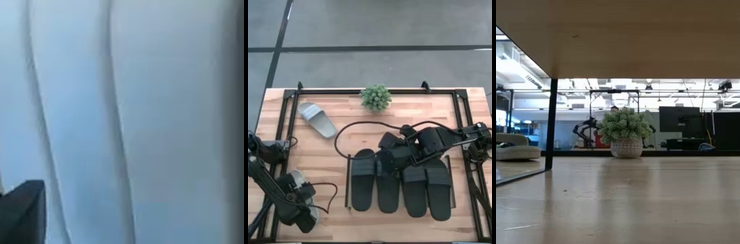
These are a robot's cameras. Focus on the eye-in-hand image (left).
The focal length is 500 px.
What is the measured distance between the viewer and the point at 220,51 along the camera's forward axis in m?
0.081

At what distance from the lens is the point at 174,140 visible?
93mm

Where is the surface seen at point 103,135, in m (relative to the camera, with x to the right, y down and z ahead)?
(-0.004, 0.003, 0.103)

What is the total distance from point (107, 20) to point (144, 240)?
48 millimetres

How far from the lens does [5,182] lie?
0.135 metres

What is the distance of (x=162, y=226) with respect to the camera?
0.338 ft

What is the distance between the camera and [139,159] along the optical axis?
100 millimetres

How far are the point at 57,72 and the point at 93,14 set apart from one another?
17 millimetres

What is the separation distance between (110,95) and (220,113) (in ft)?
0.076

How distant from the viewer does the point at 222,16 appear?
8.0cm

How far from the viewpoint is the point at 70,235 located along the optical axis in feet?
0.408

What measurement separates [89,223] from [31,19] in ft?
0.161

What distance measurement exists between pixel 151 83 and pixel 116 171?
0.023 meters

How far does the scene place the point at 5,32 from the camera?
0.113 meters

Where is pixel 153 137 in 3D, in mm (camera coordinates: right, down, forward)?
(6, 3, 95)

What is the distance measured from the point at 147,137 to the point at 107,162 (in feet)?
0.044

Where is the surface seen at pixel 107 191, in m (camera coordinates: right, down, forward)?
(-0.003, 0.015, 0.109)

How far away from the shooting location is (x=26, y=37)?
10.8 cm
